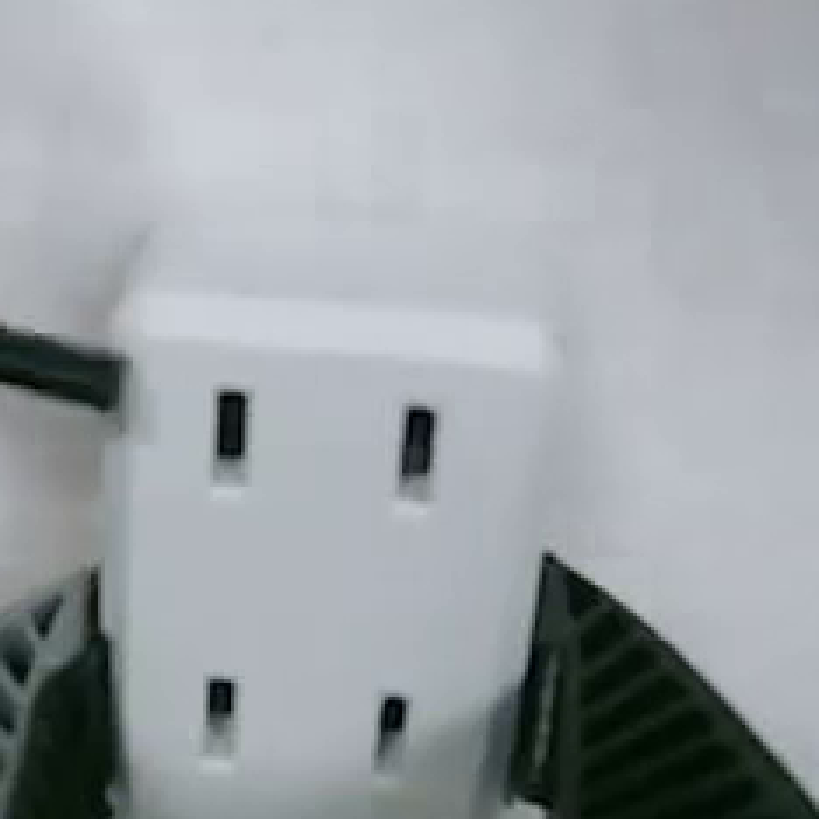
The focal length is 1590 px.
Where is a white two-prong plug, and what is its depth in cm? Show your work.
Pixel: (341, 393)
Opposite edges: (106, 570), (532, 589)
Size in the image = √((532 − 106)² + (589 − 570)²) = 426 px
True size ≈ 3.0 cm
Depth = focal length × true size ÷ size in the image = 1590 × 3.0 ÷ 426 = 11.2 cm
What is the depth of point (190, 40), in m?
0.11
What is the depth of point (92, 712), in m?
0.12
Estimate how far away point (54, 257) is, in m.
0.12
